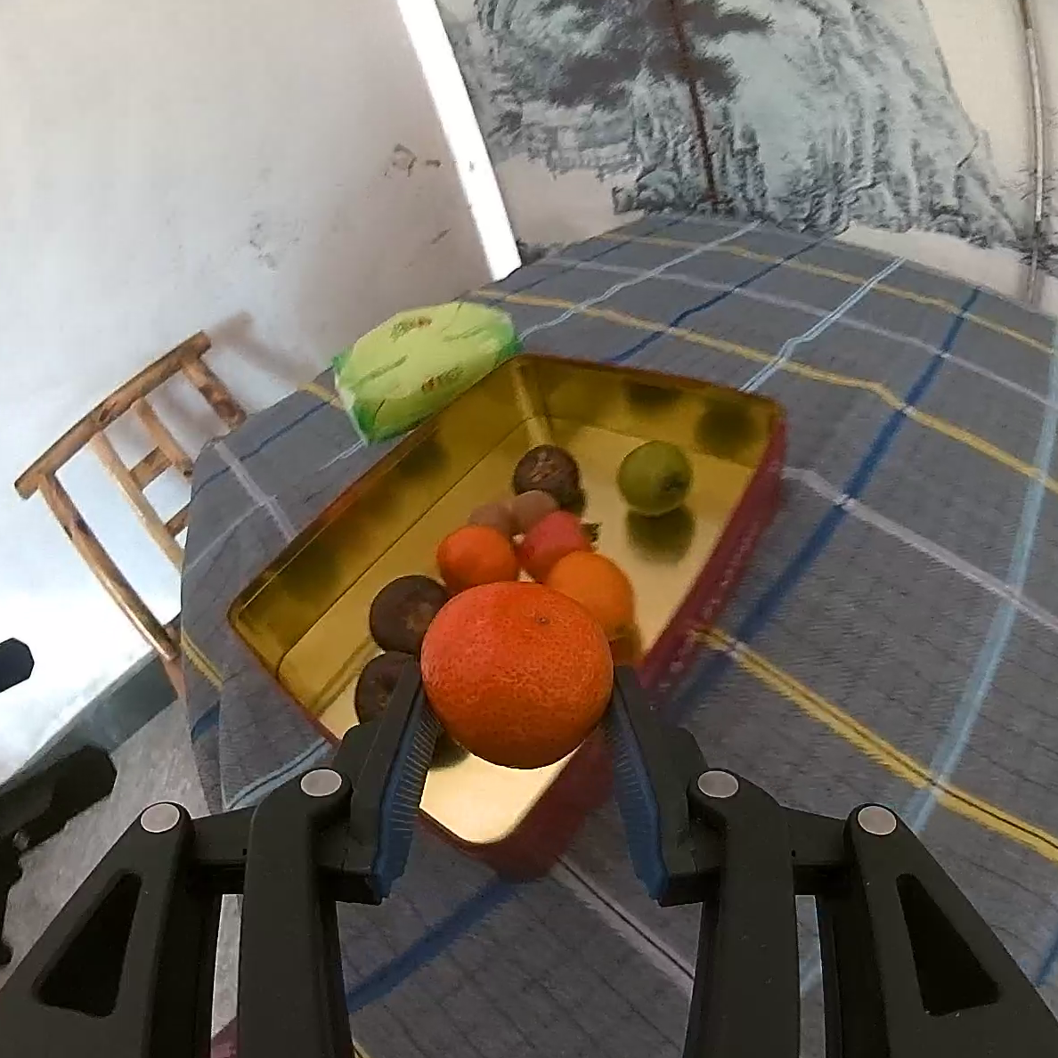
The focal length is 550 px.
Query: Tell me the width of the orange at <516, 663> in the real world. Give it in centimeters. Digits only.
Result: 3.9
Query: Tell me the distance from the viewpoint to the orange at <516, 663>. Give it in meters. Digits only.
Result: 0.103
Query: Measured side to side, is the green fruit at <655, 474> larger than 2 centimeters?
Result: Yep.
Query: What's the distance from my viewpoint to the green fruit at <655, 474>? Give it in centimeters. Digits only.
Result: 25.2
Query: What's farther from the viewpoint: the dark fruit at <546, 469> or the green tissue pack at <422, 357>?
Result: green tissue pack
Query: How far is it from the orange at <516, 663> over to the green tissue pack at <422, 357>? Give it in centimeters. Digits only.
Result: 31.3
